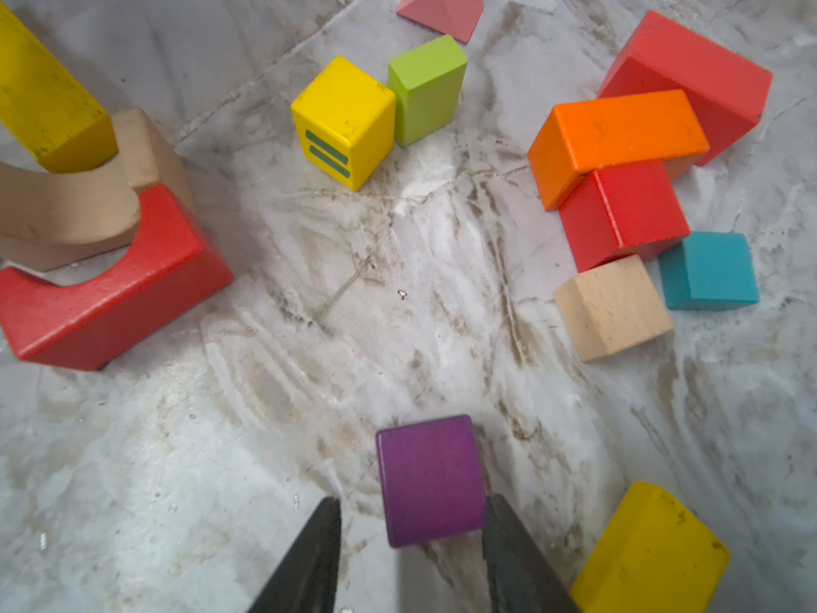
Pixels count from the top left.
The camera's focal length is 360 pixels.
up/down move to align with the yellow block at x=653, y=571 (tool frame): 1.3 inches down
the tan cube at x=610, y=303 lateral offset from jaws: 2.8 inches right
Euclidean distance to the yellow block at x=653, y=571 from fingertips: 3.2 inches
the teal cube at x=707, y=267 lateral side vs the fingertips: Right
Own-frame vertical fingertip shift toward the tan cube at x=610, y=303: Up
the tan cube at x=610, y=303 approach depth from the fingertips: 2.3 inches
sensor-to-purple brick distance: 4.1 inches
